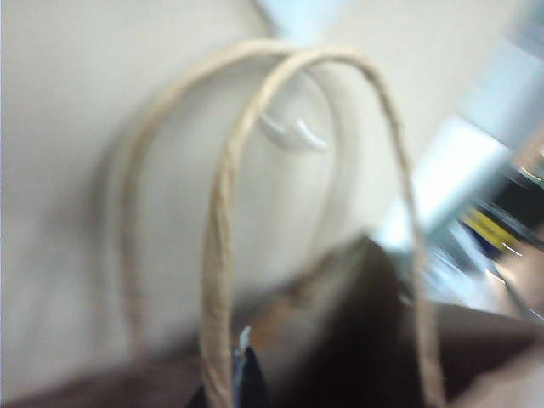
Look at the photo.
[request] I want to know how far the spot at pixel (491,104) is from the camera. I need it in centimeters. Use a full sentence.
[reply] The estimated depth of the spot at pixel (491,104) from the camera is 60.8 cm.
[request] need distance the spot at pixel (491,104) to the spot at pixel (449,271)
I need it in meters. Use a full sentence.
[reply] The real-world distance between the spot at pixel (491,104) and the spot at pixel (449,271) is approximately 0.813 m.
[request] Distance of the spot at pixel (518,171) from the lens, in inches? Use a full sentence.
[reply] From where the picture was taken, the spot at pixel (518,171) is about 25.5 in away.
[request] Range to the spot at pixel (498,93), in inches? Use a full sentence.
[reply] Along the camera's viewing axis, the spot at pixel (498,93) is 23.4 in out.
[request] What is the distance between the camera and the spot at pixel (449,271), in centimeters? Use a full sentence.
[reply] The distance between the lens and the spot at pixel (449,271) is 128.9 cm.
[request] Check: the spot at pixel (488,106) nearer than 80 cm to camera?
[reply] yes
